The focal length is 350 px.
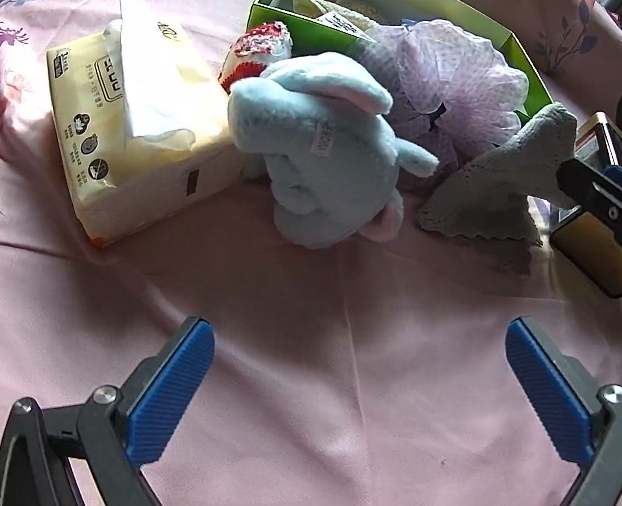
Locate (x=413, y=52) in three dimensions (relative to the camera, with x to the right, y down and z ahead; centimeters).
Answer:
(5.1, -10.5, 15.6)

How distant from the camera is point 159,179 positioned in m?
0.140

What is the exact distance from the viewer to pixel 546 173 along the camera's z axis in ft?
0.631

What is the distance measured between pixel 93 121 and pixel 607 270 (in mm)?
406

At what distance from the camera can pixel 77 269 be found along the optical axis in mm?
147

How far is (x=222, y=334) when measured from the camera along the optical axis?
158mm

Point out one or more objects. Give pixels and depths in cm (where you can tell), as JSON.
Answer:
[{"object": "light blue plush rabbit", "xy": [323, 156], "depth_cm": 13.4}, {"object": "grey knitted cloth", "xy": [505, 184]}, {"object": "lilac mesh puff", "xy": [454, 82]}, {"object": "yellow tissue pack", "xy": [130, 122], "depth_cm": 11.6}]

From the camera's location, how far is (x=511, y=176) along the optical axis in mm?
202

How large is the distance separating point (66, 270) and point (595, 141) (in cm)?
42.6

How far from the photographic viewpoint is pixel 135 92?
0.121 m

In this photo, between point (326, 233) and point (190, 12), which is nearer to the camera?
point (326, 233)

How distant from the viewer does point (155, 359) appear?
0.091 metres

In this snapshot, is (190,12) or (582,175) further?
(190,12)

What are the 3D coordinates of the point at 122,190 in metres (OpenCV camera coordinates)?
(-0.079, -0.024, 0.128)

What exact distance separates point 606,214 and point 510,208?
0.475 ft

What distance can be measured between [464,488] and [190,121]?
0.758 feet

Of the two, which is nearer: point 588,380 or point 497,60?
point 588,380

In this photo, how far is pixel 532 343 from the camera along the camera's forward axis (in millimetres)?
85
